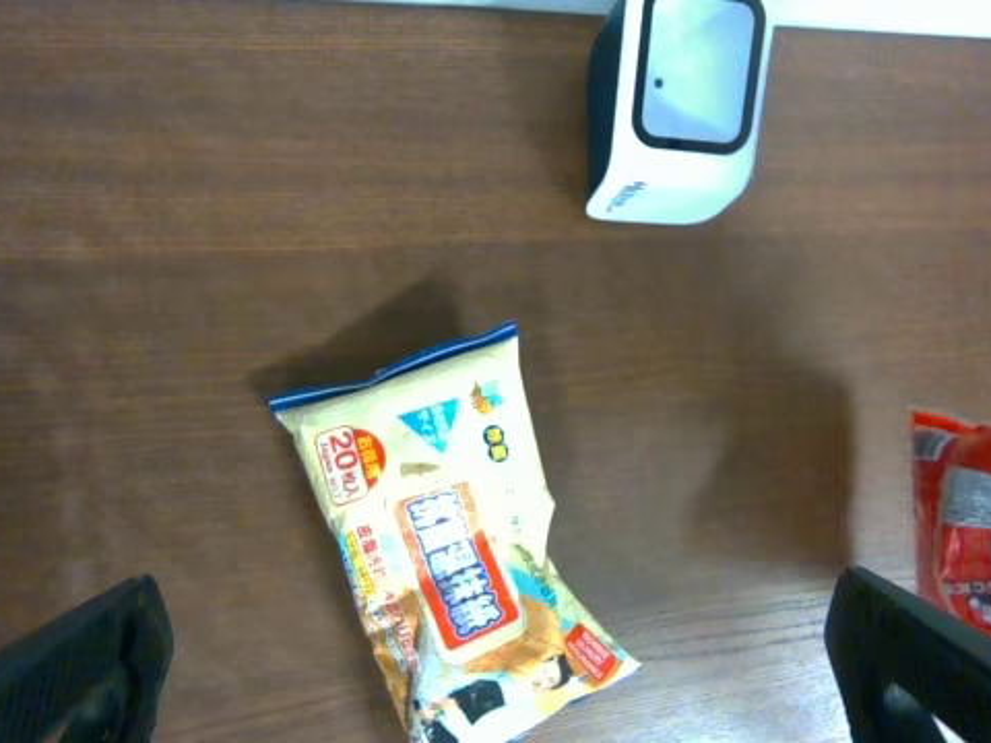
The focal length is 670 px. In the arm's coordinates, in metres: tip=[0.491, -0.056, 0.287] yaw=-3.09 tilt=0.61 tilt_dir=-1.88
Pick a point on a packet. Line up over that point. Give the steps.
Packet: pixel (416, 444)
Spot straight below the gripper: (378, 492)
Error right in the picture ≈ 0.018 m
Error up in the picture ≈ 0.025 m
Picture right, in the arm's axes = (cos(yaw), sin(yaw)) = (cos(-3.09), sin(-3.09)) = (-0.999, -0.052)
Picture up, in the arm's axes = (-sin(yaw), cos(yaw)) = (0.052, -0.999)
Move = error right * picture right + error up * picture up = 0.018 * (-0.999, -0.052) + 0.025 * (0.052, -0.999) = (-0.017, -0.026) m
New position = tip + move = (0.491, -0.056) + (-0.017, -0.026) = (0.474, -0.082) m
Length of the move = sqrt((-0.017)^2 + (-0.026)^2) = 0.031 m
Lined up before moving (within 0.02 m)? 0.031 >= 0.02, so no
